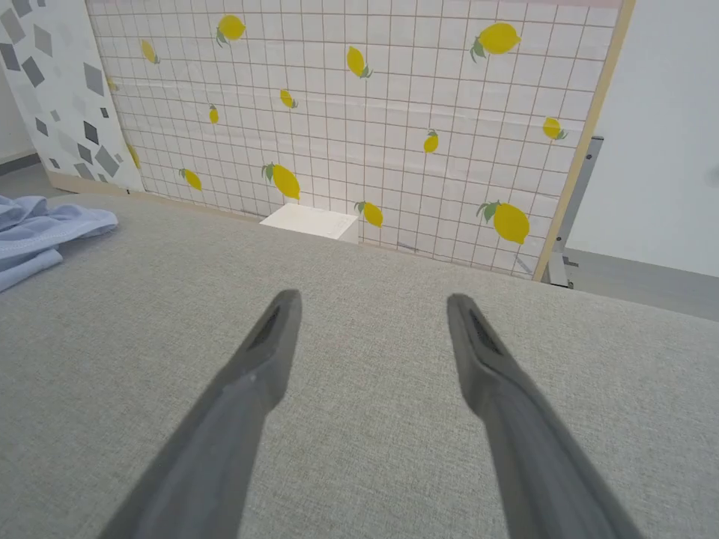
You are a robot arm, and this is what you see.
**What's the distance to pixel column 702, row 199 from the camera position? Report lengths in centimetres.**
roughly 83.1 centimetres

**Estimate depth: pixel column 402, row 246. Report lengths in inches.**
roughly 38.6 inches

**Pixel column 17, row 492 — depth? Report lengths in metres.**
roughly 0.198 metres

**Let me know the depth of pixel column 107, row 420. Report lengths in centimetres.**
roughly 23.3 centimetres

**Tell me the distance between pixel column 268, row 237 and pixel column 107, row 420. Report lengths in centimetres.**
roughly 26.1 centimetres

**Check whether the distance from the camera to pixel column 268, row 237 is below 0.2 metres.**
no

